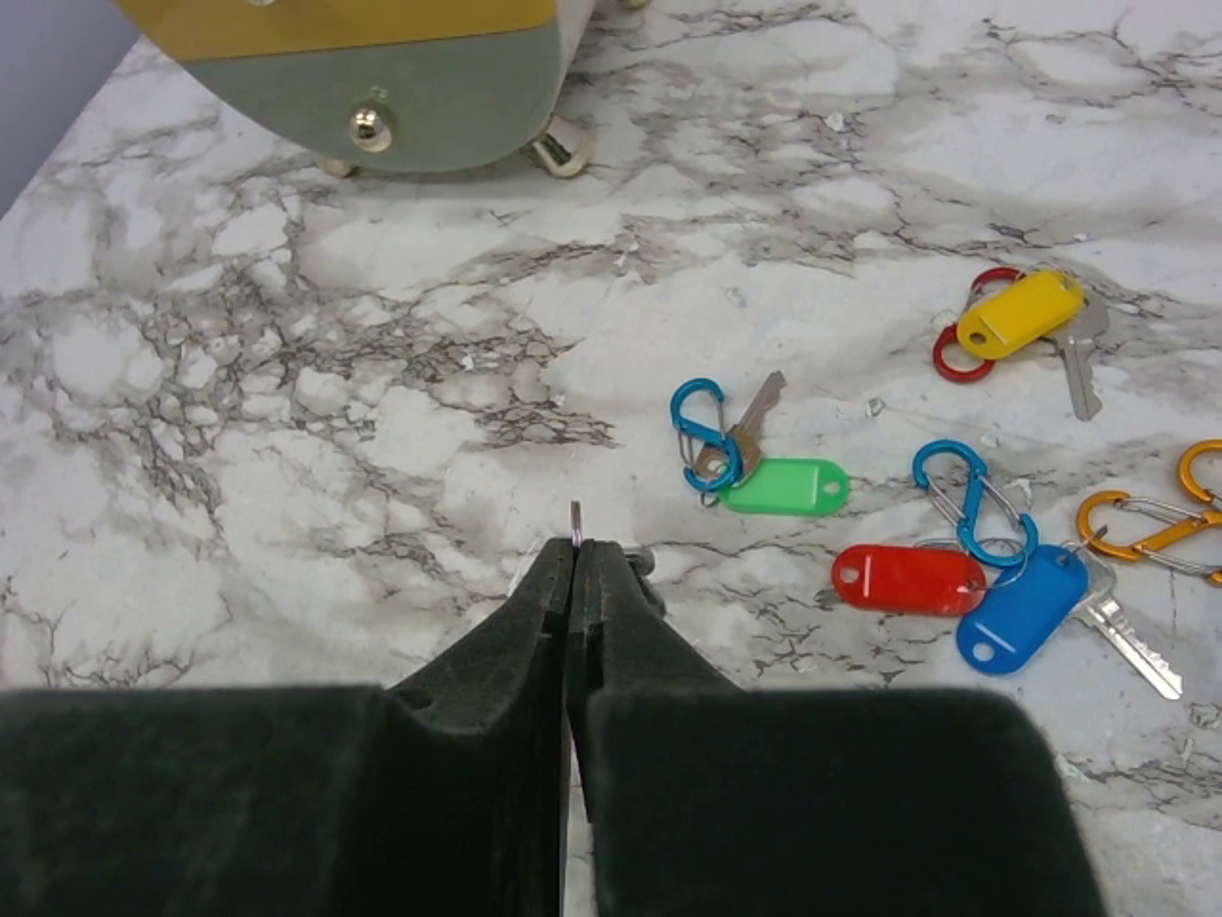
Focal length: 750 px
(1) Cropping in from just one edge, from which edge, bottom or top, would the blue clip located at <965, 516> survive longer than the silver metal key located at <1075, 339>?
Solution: top
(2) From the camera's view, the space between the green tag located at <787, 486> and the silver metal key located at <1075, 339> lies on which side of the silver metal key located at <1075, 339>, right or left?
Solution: left
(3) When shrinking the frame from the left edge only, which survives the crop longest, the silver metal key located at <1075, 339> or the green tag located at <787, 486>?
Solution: the silver metal key
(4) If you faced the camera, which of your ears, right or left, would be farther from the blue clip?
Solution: right
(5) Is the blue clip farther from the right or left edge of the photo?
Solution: left
